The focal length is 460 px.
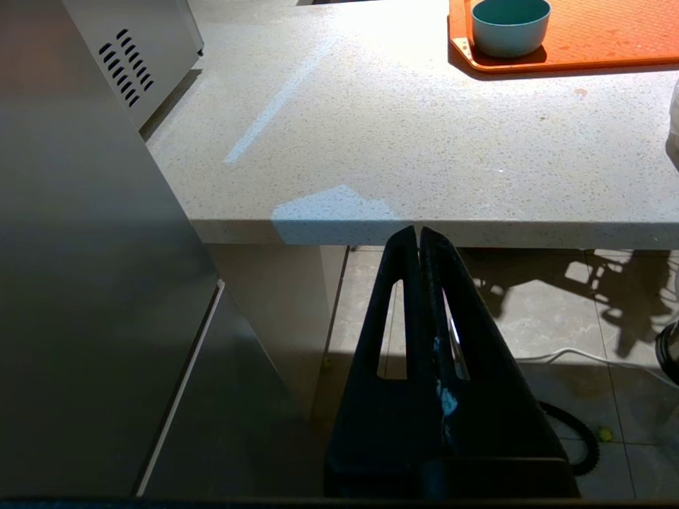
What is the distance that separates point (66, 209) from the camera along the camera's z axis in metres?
0.299

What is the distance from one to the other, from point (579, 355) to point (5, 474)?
3.981 ft

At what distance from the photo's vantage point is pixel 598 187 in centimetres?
44.8

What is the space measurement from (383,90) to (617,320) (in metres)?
0.982

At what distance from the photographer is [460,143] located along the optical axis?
533 millimetres

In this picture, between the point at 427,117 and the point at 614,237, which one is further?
the point at 427,117

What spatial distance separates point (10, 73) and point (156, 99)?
0.408 m

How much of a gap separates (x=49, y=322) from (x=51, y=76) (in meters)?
0.146

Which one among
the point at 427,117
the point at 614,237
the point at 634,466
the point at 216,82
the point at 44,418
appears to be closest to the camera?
the point at 44,418

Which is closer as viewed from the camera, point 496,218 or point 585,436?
point 496,218

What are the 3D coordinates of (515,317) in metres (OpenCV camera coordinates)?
(0.502, 0.180, 1.261)

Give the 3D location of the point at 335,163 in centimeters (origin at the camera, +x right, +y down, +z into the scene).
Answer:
(-0.3, -10.7, 54.3)

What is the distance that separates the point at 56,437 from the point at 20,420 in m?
0.030

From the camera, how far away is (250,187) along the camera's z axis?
1.763 ft

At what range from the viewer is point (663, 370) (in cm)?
106.9

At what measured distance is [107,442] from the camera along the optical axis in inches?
12.95

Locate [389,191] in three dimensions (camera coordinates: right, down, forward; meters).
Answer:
(0.055, -0.068, 0.495)

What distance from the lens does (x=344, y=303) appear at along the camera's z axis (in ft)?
4.551

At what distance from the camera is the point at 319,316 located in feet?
3.840

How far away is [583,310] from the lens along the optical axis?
1230 millimetres

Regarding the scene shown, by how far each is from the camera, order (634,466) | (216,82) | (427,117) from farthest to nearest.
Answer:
1. (634,466)
2. (216,82)
3. (427,117)

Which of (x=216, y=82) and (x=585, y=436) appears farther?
(x=585, y=436)

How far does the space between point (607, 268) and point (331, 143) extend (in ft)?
3.639
